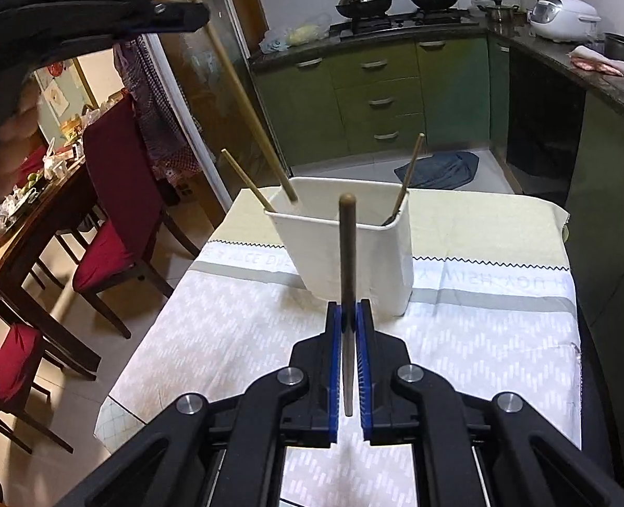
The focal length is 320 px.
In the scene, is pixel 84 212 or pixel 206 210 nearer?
pixel 206 210

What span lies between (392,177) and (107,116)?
1.501 m

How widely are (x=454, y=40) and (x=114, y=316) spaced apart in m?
2.255

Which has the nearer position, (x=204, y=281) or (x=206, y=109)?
(x=204, y=281)

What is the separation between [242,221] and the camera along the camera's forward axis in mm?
619

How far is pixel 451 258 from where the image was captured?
41.1cm

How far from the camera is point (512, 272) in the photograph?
364 mm

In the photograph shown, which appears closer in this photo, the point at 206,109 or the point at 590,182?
the point at 590,182

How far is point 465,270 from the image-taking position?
39.2cm

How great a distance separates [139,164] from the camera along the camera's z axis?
125.6 centimetres

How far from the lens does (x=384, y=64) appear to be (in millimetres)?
1429

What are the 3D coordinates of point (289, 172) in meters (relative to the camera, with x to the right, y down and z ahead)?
(-0.157, -0.533, 2.081)

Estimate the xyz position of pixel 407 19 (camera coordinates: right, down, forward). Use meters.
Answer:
(0.526, -1.368, 1.445)

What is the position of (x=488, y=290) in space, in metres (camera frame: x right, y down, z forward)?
(0.221, 0.049, 0.360)

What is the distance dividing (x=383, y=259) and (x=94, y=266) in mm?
1411

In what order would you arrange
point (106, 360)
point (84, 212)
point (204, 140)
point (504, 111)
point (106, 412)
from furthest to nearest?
point (84, 212), point (106, 360), point (504, 111), point (204, 140), point (106, 412)

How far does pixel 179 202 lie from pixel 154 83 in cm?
135.8

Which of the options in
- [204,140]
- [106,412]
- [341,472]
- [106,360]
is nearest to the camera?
[341,472]

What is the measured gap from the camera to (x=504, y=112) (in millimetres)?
1300

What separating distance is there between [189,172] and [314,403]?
4.858ft

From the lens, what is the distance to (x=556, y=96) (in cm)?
75.9

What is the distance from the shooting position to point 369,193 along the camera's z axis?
324 millimetres

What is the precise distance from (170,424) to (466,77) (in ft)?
6.108
